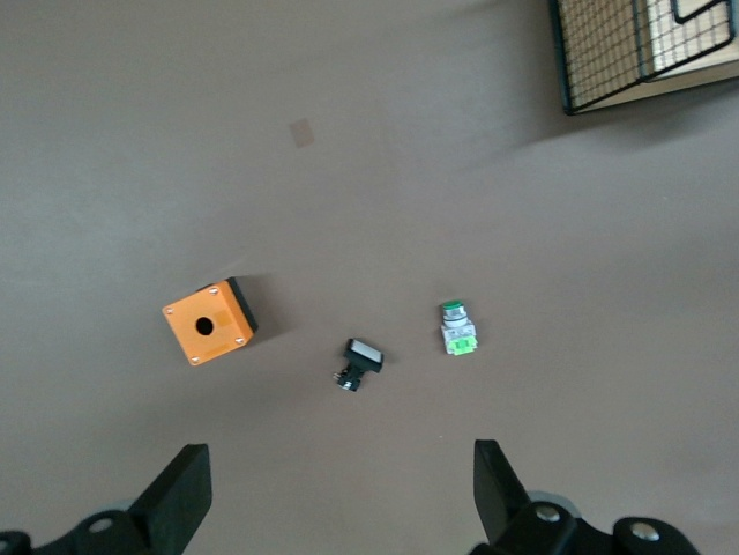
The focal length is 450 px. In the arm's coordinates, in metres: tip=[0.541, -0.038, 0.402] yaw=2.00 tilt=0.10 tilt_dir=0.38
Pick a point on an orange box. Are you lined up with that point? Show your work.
Orange box: at (209, 322)
Going straight down, the gripper lands at: (366, 271)
Offset right in the picture ≈ -0.183 m
Offset up in the picture ≈ -0.047 m
Picture right, in the arm's axes = (cos(yaw), sin(yaw)) = (cos(2.00), sin(2.00)) = (-0.416, 0.909)
Picture up, in the arm's axes = (-sin(yaw), cos(yaw)) = (-0.909, -0.416)
Move = offset right × picture right + offset up × picture up = -0.183 × (-0.416, 0.909) + (-0.047) × (-0.909, -0.416) = (0.119, -0.147) m
Goal = tip + move = (0.541, -0.038) + (0.119, -0.147) = (0.660, -0.185) m
Length of the move = √(0.119² + (-0.147)²) = 0.189 m
Lined up (within 0.02 m)? 0.189 ≥ 0.02, so no
